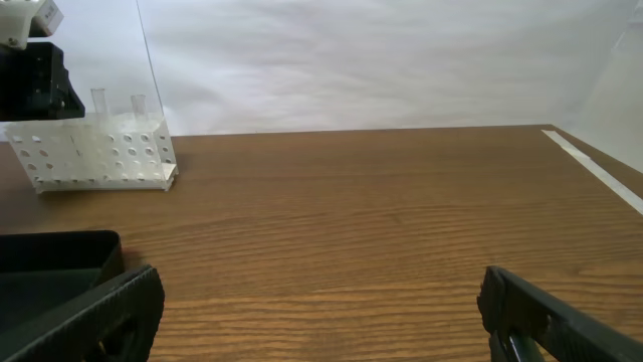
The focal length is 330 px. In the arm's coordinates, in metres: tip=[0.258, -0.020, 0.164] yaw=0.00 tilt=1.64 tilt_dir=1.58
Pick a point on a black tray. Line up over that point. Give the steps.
Black tray: at (56, 264)
Where the gripper would land: below the picture
Error right in the picture ≈ -0.270 m
Error up in the picture ≈ 0.146 m
Picture right, in the arm's axes = (cos(yaw), sin(yaw)) = (cos(0.00), sin(0.00)) = (1.000, 0.000)
Picture up, in the arm's axes = (-sin(yaw), cos(yaw)) = (0.000, 1.000)
Move = error right × picture right + error up × picture up = -0.270 × (1.000, 0.000) + 0.146 × (0.000, 1.000) = (-0.270, 0.146) m
Target = tip + move = (0.258, -0.020) + (-0.270, 0.146) = (-0.012, 0.126) m
Length of the move = √((-0.270)² + 0.146²) = 0.307 m
Lined up to begin with (within 0.02 m)? 0.307 ≥ 0.02, so no
